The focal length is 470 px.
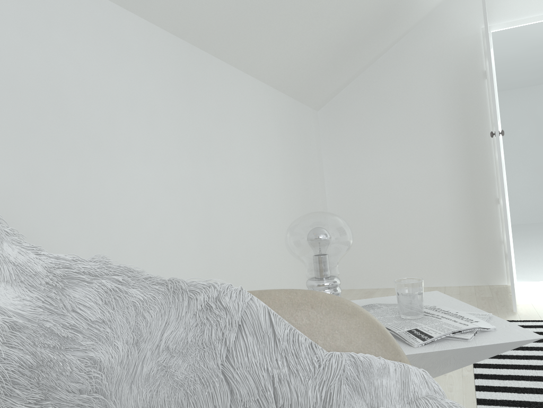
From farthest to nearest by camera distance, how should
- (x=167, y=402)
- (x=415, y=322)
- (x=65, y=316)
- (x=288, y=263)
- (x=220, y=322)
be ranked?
(x=288, y=263) → (x=415, y=322) → (x=220, y=322) → (x=167, y=402) → (x=65, y=316)

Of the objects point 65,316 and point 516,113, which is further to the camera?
point 516,113

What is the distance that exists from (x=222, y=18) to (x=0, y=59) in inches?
46.2

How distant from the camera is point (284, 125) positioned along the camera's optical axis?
3.38 metres

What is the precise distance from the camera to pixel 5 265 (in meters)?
0.62

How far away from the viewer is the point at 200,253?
214cm

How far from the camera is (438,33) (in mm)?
3878

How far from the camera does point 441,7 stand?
386cm

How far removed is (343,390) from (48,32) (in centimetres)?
133

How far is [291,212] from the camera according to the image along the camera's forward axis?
336 centimetres

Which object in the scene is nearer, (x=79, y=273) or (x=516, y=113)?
(x=79, y=273)

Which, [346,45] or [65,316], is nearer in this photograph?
[65,316]

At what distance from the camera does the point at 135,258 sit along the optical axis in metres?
1.71

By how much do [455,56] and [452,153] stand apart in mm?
793

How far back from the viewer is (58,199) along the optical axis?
4.61 feet

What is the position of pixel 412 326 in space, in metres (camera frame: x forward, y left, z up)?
(1.01, -0.30, -0.26)

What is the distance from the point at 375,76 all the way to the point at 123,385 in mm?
3844

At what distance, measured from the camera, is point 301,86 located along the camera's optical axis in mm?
3533

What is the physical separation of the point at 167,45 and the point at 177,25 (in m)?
0.10

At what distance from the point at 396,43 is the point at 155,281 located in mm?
3771

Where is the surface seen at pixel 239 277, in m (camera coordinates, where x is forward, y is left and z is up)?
(2.48, 0.17, -0.38)

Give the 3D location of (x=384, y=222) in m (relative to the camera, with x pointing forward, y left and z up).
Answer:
(4.10, -0.98, -0.16)

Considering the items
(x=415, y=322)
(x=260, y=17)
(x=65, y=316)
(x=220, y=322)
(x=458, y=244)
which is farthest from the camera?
(x=458, y=244)
